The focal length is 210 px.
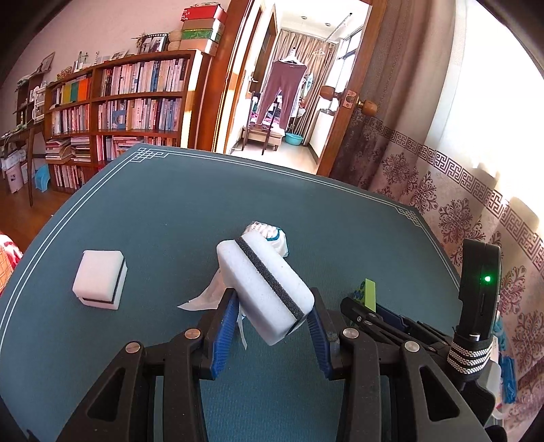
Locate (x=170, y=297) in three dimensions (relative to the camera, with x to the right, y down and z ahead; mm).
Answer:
(-97, 54, 175)

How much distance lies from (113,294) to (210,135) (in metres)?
1.32

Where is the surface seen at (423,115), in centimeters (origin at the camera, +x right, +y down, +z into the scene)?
(53.3, -43.9, 50.4)

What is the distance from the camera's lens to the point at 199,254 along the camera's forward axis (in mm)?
221

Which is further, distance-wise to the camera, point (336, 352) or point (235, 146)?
point (235, 146)

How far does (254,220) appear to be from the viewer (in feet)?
0.95

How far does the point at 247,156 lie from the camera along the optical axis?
271.7 centimetres

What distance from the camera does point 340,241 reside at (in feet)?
0.99

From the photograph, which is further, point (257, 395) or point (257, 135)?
point (257, 135)

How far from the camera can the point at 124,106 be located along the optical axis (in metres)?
0.88

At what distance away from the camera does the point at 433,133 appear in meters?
0.45

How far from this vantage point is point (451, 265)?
35.3 cm

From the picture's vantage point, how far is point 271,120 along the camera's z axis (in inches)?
103.11

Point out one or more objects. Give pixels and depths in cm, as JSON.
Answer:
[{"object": "bookshelf", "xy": [118, 102], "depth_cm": 85.0}, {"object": "open doorway", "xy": [289, 85], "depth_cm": 197.1}, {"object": "teal table mat", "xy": [169, 211], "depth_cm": 25.8}]

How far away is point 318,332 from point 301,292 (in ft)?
0.07

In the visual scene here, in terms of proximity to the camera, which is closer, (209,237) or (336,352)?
(336,352)

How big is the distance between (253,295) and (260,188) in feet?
0.92

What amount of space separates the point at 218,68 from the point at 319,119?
3200 millimetres
